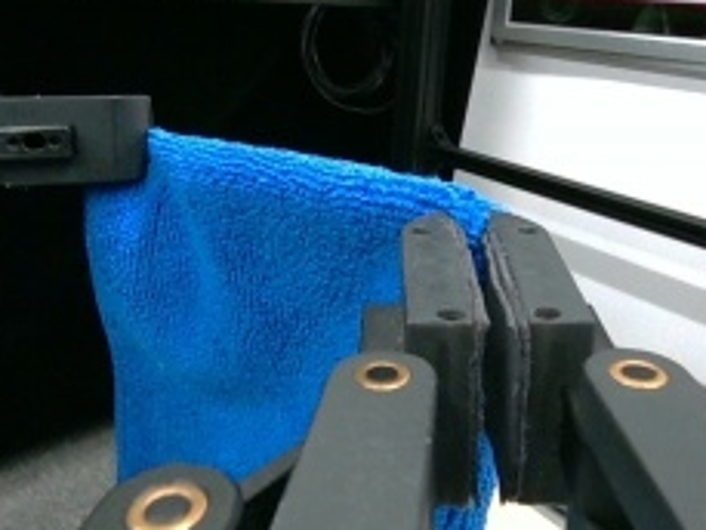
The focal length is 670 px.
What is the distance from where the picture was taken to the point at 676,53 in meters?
1.23

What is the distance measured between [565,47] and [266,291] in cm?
143.3

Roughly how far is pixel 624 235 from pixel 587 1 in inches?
20.30

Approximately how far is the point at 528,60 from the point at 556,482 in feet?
5.16

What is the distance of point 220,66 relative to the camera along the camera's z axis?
133.1 centimetres

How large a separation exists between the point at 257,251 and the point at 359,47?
1.40 meters

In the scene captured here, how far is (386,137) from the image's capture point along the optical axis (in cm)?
163.4

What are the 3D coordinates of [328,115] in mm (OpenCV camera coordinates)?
(-53, -341, 1517)

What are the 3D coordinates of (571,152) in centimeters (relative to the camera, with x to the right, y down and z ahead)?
(50.3, -25.7, 148.7)

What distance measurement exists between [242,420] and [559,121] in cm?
144.4

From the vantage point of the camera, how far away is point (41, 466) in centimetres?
152.7

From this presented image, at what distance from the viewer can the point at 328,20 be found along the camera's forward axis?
1.41 m

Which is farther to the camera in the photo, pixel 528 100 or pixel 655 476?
pixel 528 100

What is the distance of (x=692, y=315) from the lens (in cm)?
135.7

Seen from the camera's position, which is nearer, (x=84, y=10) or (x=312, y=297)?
(x=312, y=297)

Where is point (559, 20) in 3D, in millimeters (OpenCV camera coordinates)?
(459, -543, 1422)

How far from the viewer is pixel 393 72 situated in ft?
4.93

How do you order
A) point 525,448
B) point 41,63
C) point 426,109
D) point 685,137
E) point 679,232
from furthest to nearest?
point 426,109, point 685,137, point 41,63, point 679,232, point 525,448

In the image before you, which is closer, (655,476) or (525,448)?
(655,476)

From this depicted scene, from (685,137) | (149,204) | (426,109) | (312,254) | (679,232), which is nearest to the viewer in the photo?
(312,254)

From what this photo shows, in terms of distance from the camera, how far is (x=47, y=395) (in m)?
1.43

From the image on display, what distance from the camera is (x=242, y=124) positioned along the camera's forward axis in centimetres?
140.8
